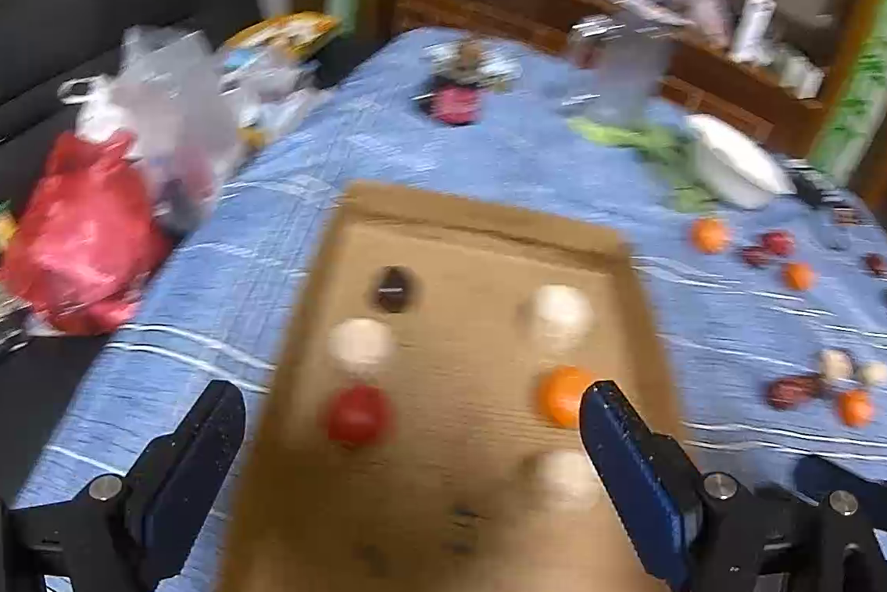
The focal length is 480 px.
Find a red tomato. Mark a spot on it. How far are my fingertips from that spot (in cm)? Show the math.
Where the fingertips would meet: pixel (413, 379), depth ≈ 13.1 cm
Red tomato: pixel (357, 417), depth ≈ 20.4 cm
Ahead = object depth − fingertip depth = 20.4 − 13.1 = 7.3 cm
Right of the fingertips ≈ -2.5 cm
Down from the fingertips ≈ 3.8 cm
Straight-line distance = √(ahead² + right² + down²) = √(7.3² + (-2.5)² + 3.8²) = 8.6 cm
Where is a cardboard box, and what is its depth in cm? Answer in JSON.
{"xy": [400, 590], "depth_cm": 16.9}
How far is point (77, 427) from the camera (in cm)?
18.5
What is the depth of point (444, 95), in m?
0.46
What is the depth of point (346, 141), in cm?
39.9
